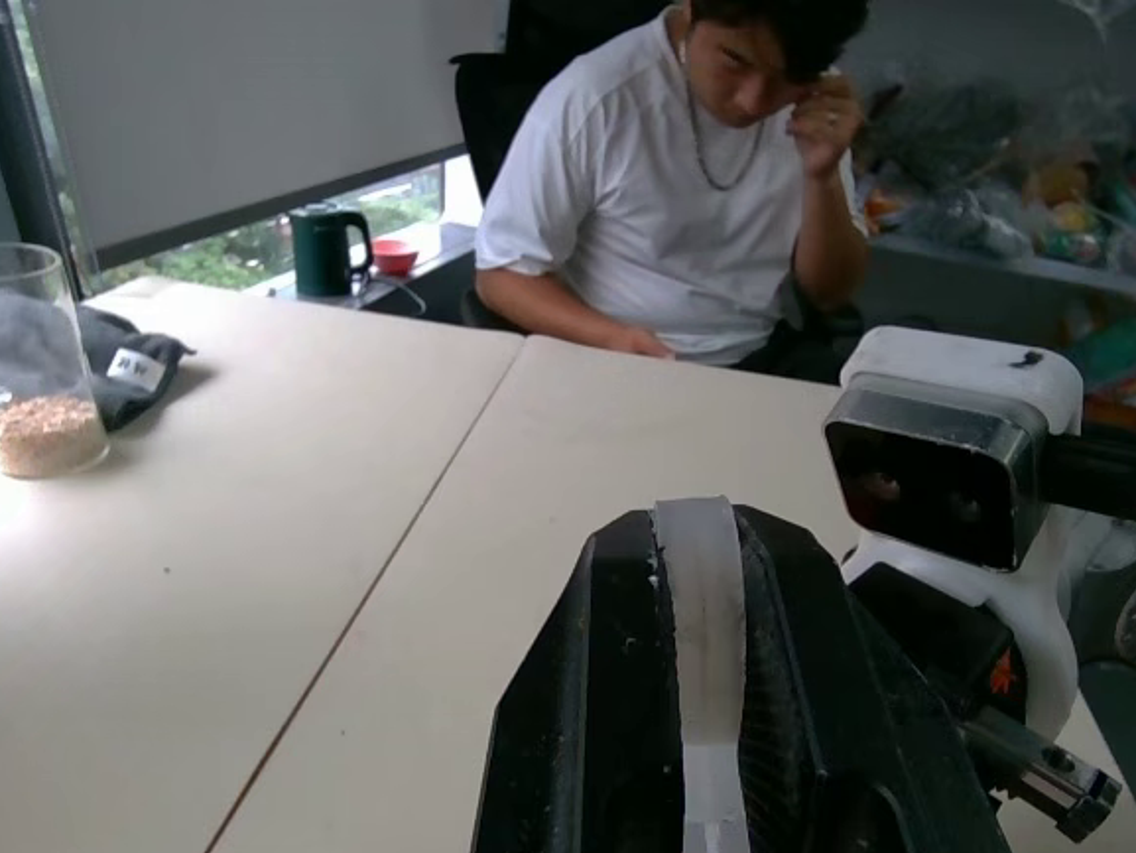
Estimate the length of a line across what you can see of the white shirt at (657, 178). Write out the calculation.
True span ≈ 38.9 cm
Edge pixels: (524, 120), (794, 239)
Apparent span = sqrt((794 - 524)^2 + (239 - 120)^2) = 295 px
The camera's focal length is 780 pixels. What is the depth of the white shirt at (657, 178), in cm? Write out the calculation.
Distance from the camera = focal length * true span / apparent span = 780 * 38.9 / 295 = 102.9 cm
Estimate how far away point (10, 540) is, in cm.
40.4
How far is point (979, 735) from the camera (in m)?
0.160
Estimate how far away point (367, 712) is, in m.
0.342
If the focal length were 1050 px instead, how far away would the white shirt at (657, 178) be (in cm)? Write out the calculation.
Distance from the camera = focal length * true span / apparent span = 1050 * 38.9 / 295 = 138.5 cm
